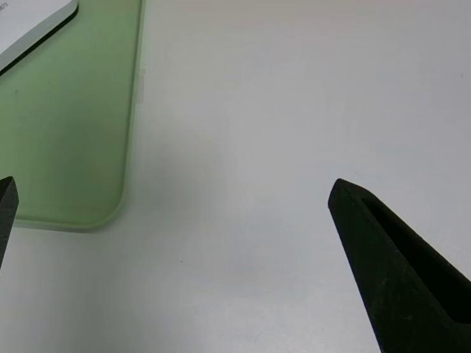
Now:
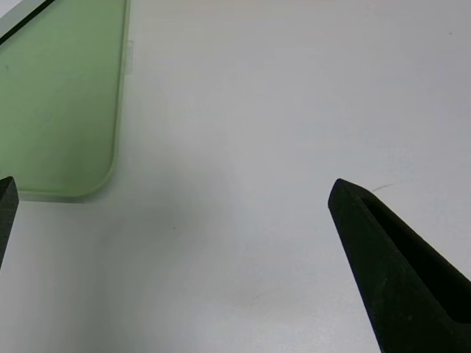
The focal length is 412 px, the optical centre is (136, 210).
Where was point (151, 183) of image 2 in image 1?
[160, 215]
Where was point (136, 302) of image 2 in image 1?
[143, 334]
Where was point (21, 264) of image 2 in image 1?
[29, 292]
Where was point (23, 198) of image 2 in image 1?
[31, 226]
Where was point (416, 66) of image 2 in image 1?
[427, 105]
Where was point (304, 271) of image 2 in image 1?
[310, 308]
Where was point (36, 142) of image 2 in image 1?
[45, 170]
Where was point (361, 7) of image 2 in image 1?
[374, 43]
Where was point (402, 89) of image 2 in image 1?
[413, 128]
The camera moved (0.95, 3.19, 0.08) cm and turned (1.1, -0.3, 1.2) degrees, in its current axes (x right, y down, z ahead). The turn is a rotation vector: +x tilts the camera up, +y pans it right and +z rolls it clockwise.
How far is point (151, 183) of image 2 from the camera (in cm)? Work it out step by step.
Match in image 1: (160, 215)
Lens distortion: small
With the camera's turn undone = (160, 215) rotated by (-1.1, 0.3, -1.2) degrees = (162, 222)
Disparity in y = 222 - 183 = 39 px
Pixels from centre = 222 - 210 = 12 px
Depth = (focal length × move down - pixels from centre × move ahead) / disparity = (412 × 3.19 - 12 × 0.08) / 39 = (1314.28 - 0.96) / 39 = 1313.32 / 39 = 33.7 cm
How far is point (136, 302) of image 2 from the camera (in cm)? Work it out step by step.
Match in image 1: (143, 334)
Lens distortion: small
With the camera's turn undone = (143, 334) rotated by (-1.1, 0.3, -1.2) degrees = (148, 342)
Disparity in y = 342 - 302 = 40 px
Pixels from centre = 342 - 210 = 132 px
Depth = (focal length × move down - pixels from centre × move ahead) / disparity = (412 × 3.19 - 132 × 0.08) / 40 = (1314.28 - 10.56) / 40 = 1303.72 / 40 = 32.6 cm
